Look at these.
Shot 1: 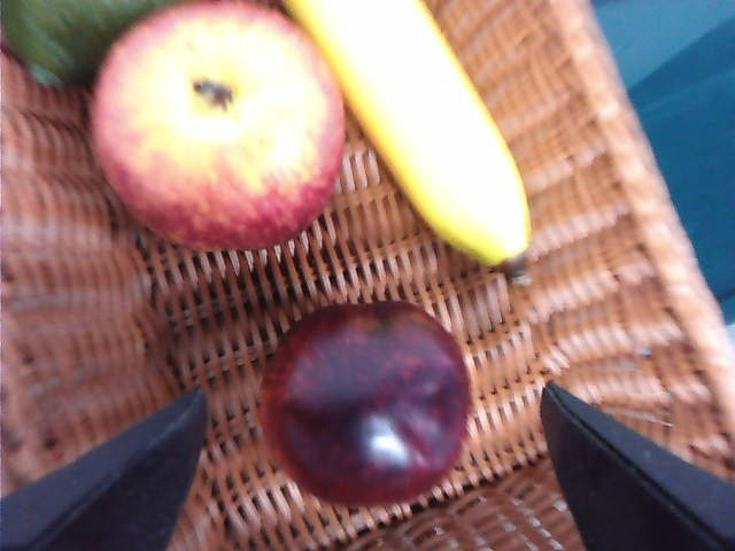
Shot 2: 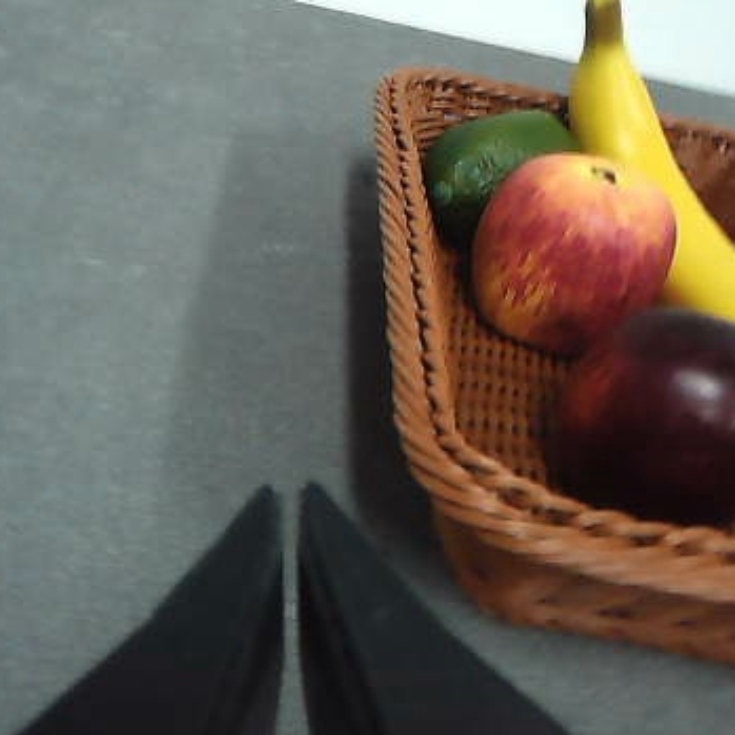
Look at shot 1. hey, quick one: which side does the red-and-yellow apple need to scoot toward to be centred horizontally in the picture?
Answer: Right.
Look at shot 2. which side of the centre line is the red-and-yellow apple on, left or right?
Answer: Right.
